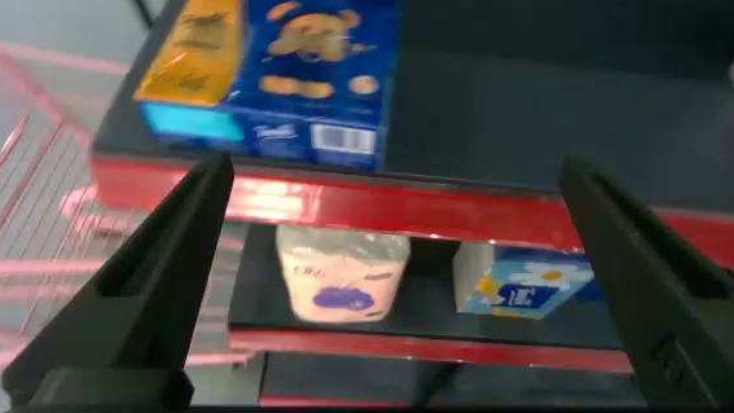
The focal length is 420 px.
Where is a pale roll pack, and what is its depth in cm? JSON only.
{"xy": [341, 276], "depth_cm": 56.3}
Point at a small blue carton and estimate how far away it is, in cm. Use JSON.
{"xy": [522, 280], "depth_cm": 58.1}
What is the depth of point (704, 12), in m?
0.438
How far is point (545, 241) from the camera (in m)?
0.330
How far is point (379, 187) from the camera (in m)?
0.314
